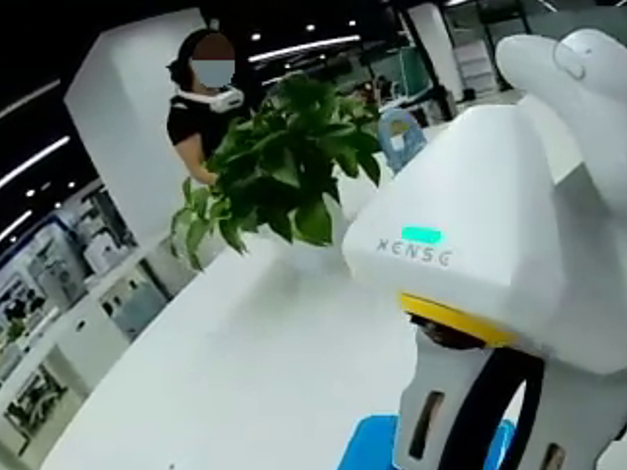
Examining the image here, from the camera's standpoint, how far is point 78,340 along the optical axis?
2.163 metres

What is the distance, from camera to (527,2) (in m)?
3.922

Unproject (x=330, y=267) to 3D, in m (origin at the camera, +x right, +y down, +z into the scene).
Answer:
(0.032, 0.058, 0.733)

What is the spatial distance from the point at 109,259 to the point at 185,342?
2289mm

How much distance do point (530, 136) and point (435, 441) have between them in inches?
4.37

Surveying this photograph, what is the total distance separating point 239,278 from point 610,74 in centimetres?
91.5

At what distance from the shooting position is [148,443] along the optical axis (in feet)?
1.754

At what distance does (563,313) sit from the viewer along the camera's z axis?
0.218 ft

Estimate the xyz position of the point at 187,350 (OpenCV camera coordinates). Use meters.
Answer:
(-0.253, 0.207, 0.747)

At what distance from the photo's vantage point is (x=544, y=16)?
3.894 metres

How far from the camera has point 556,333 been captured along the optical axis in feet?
0.223

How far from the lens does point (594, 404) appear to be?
3.50 inches

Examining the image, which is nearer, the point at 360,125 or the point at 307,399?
the point at 307,399

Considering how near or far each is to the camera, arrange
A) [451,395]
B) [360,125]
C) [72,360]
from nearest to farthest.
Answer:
[451,395] → [360,125] → [72,360]

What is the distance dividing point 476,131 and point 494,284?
0.041 m

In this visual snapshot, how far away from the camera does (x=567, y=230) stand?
0.070 m

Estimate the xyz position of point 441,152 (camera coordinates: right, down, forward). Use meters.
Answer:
(0.029, -0.021, 0.093)

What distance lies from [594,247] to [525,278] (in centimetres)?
2.1

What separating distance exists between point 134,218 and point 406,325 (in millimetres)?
3159

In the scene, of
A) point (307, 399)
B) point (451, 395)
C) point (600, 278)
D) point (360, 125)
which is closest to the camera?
point (600, 278)

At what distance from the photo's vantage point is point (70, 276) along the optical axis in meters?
2.661

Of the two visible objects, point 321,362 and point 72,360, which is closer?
point 321,362
